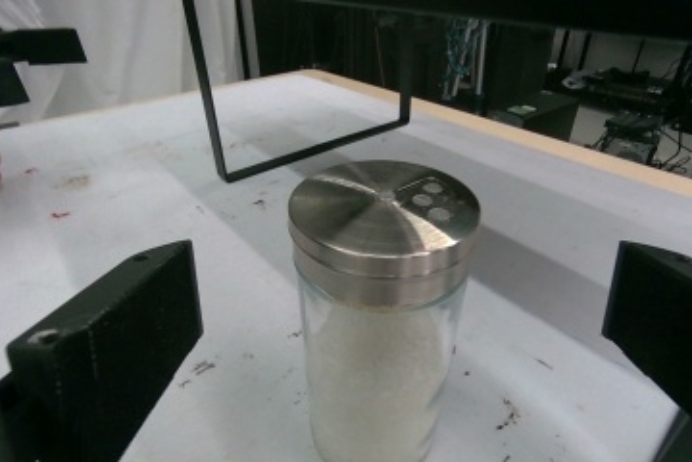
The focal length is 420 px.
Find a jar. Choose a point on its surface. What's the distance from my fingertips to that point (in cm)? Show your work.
Where the fingertips would meet: at (396, 254), depth ~ 11.2 cm
Jar: at (385, 216), depth ~ 10.0 cm
Ahead = object depth - fingertip depth = 10.0 - 11.2 = -1.2 cm
Right of the fingertips ~ -0.3 cm
Down from the fingertips ~ -1.0 cm
Distance = sqrt(ahead**2 + right**2 + down**2) = sqrt((-1.2)**2 + (-0.3)**2 + (-1.0)**2) = 1.6 cm
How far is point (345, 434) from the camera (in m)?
0.131
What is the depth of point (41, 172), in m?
0.346
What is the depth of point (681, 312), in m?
0.074
